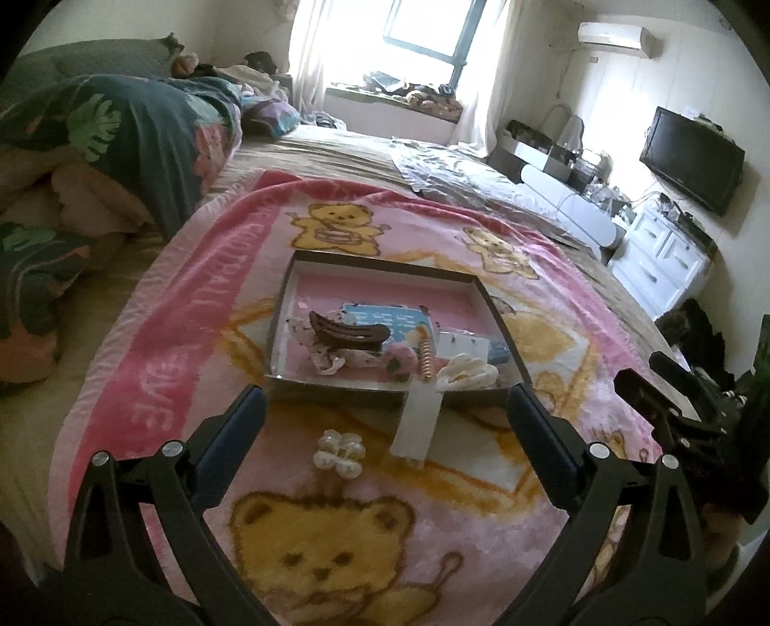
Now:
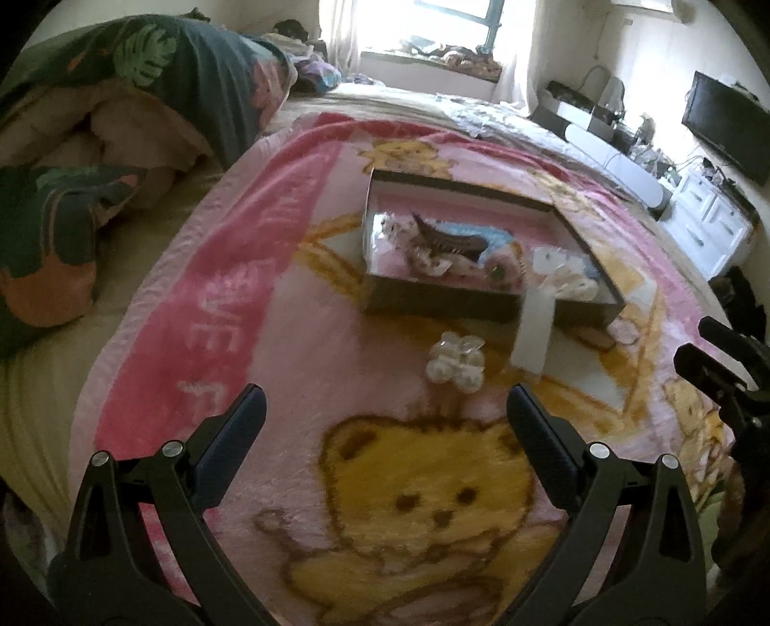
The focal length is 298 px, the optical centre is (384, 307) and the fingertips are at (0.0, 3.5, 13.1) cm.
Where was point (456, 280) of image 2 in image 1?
[352, 374]
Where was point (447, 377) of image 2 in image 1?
[330, 466]
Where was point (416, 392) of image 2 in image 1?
[304, 476]
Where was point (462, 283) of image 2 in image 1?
[355, 378]
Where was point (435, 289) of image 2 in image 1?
[326, 388]
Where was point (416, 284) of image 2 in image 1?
[307, 385]
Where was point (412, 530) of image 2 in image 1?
[298, 579]
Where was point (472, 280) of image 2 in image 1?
[368, 372]
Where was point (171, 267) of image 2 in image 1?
[117, 344]
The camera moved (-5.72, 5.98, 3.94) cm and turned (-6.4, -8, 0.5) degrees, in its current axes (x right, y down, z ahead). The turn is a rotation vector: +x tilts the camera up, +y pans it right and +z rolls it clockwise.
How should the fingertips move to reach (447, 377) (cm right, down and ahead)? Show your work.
Same point in image 1: (330, 466)
Lens distortion: too large to triangulate
Depth by eye ≈ 20.3 cm
Right of the camera ≈ 4.5 cm
Down from the camera ≈ 5.0 cm
Offset = (right, down, depth) − fingertips = (4.5, 5.0, 20.3) − (0.0, 3.5, 13.1) = (4.5, 1.5, 7.2) cm
Is that point where the fingertips would close? no
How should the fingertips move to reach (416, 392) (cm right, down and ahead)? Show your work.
Same point in image 1: (304, 476)
Lens distortion: too large to triangulate
Depth by eye ≈ 20.3 cm
Right of the camera ≈ 2.2 cm
Down from the camera ≈ 6.0 cm
Offset = (right, down, depth) − fingertips = (2.2, 6.0, 20.3) − (0.0, 3.5, 13.1) = (2.2, 2.5, 7.2) cm
Is that point where the fingertips would close? no
